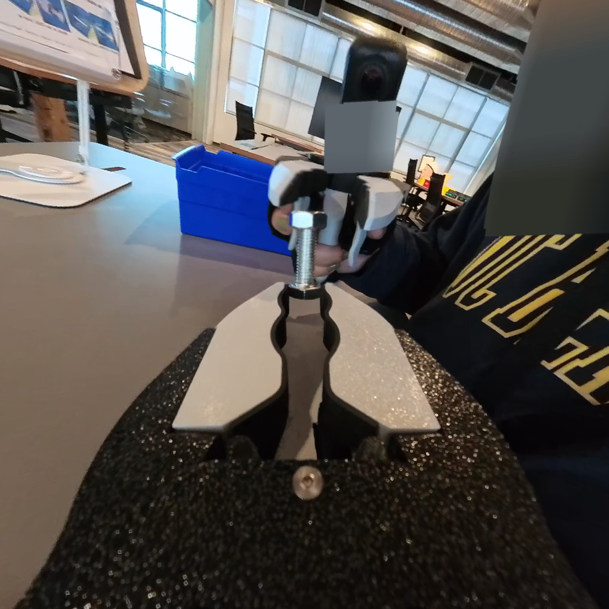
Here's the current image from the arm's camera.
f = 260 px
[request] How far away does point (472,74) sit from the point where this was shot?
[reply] Close to 486.1 cm.
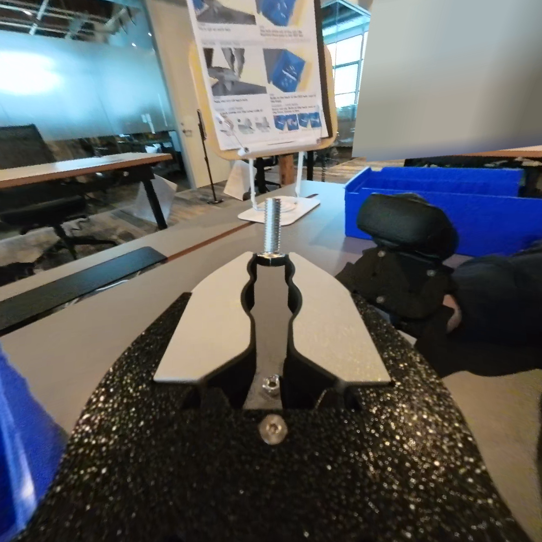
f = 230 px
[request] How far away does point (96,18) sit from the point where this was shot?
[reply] Close to 260.2 cm.
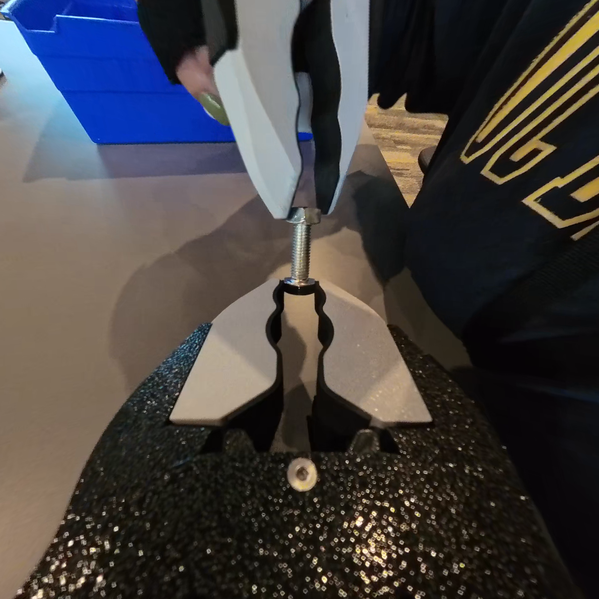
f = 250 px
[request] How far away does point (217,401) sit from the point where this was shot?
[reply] Close to 6.7 cm.
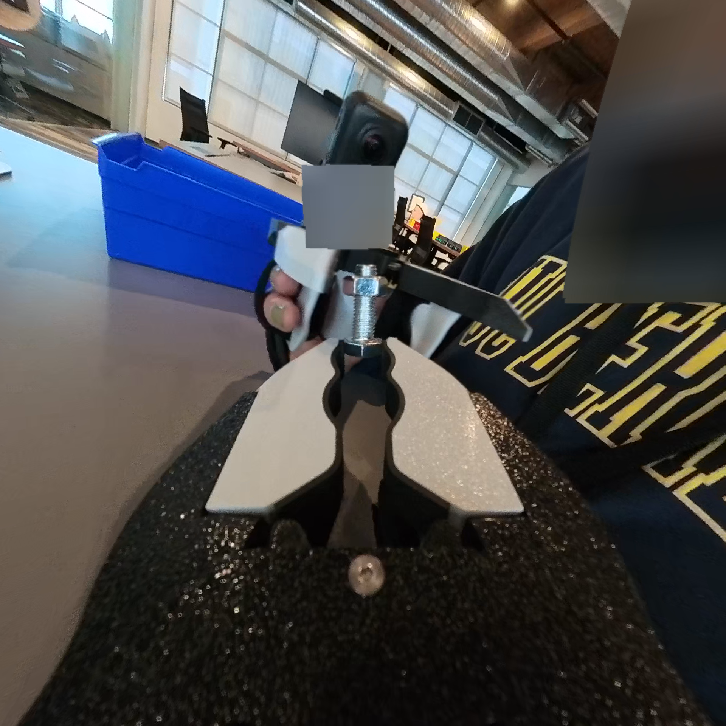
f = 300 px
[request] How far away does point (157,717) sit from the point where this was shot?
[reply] Close to 3.7 cm.
